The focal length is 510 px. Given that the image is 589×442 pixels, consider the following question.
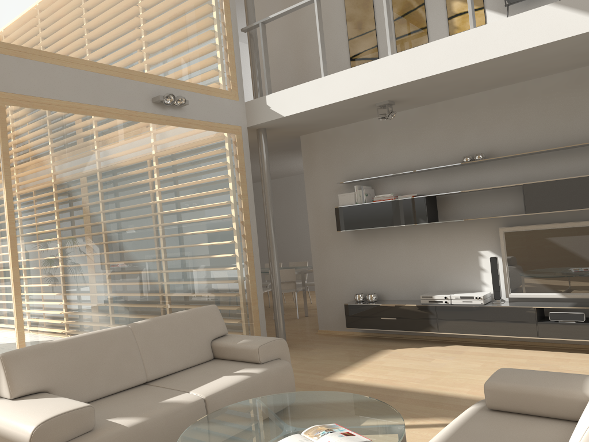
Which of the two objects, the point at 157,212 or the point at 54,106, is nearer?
the point at 54,106

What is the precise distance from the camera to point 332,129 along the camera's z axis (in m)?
6.65

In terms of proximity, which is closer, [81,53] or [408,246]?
[81,53]

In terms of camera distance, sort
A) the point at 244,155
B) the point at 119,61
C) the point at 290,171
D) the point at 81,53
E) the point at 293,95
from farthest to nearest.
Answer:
the point at 290,171 → the point at 244,155 → the point at 293,95 → the point at 119,61 → the point at 81,53

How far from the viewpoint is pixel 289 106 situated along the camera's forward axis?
5.69m

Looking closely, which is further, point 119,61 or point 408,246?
point 408,246

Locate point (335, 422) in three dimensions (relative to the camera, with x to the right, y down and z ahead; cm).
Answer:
(22, 108, 273)

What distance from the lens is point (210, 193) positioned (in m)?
5.55

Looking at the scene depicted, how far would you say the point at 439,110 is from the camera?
18.9ft

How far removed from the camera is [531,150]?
17.0 ft

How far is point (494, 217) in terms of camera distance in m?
5.14

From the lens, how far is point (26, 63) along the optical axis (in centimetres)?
412

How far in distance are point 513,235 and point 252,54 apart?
3661 mm

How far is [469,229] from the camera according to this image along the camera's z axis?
18.4 ft

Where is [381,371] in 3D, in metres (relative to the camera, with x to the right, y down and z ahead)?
(0.83, 1.43, 4.86)

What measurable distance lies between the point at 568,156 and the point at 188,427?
428 cm

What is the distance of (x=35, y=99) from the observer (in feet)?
13.6

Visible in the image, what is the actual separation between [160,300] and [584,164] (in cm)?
428

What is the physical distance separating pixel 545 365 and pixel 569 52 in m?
2.74

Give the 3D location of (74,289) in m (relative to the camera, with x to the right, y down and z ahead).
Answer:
(-1.84, 0.57, 4.27)

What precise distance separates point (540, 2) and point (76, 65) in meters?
4.46

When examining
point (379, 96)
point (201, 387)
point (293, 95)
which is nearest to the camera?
point (201, 387)

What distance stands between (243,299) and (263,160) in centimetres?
170
